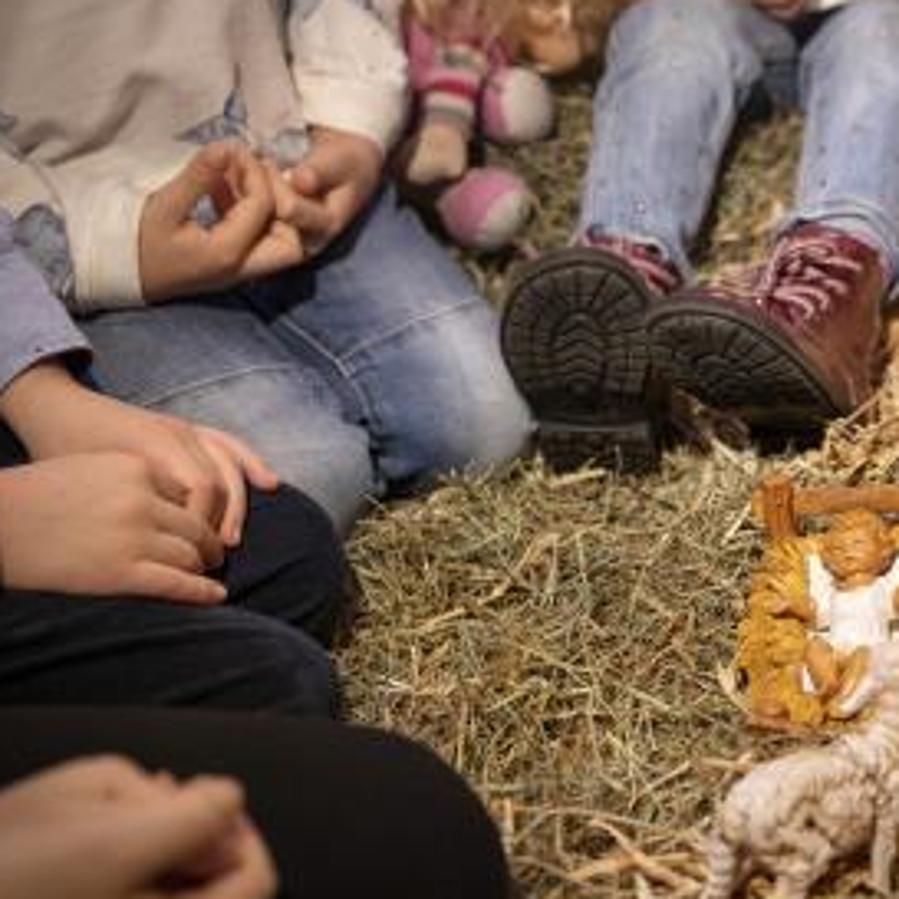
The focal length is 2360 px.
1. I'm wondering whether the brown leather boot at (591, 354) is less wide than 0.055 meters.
No.
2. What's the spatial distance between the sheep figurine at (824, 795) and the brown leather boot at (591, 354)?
0.38 meters.
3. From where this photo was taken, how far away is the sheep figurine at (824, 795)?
1.24 meters.
